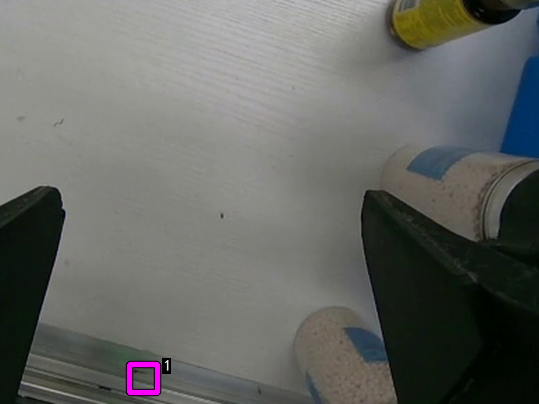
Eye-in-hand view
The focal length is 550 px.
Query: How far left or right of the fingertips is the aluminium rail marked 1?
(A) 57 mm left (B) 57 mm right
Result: A
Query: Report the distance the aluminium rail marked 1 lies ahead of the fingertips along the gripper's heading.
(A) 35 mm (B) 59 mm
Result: A
